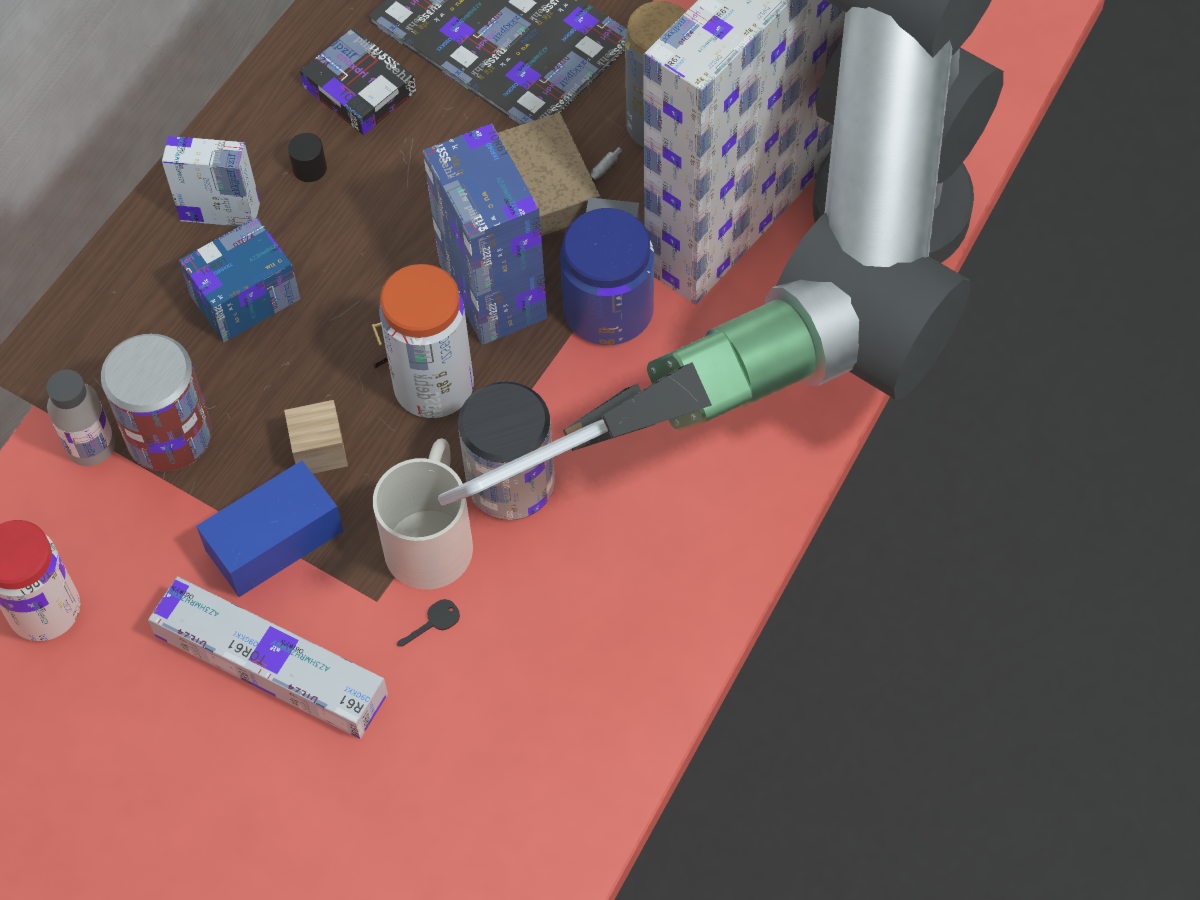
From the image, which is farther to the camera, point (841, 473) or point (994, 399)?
point (994, 399)

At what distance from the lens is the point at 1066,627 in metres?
2.957

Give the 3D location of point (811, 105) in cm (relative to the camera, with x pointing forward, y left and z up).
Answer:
(202.1, -18.0, 29.3)

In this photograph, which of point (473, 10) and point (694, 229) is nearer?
point (694, 229)

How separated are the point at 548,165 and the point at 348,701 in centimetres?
53.4

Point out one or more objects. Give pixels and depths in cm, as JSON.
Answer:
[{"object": "block", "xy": [316, 436], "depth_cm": 197.4}]

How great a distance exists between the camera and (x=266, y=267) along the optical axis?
2.035 metres

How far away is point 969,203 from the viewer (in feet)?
6.830

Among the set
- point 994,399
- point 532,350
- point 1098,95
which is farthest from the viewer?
point 1098,95

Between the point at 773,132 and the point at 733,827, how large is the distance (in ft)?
3.667

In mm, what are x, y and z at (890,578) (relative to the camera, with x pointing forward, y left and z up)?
(2994, -366, -162)

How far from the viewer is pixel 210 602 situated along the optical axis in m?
1.912

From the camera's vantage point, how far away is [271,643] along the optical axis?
1894 mm

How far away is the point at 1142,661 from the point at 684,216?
1.221 metres

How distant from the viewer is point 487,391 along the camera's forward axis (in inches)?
75.29

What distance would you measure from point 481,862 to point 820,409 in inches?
19.21

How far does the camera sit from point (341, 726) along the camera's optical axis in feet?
6.187

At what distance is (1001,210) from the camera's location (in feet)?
10.684
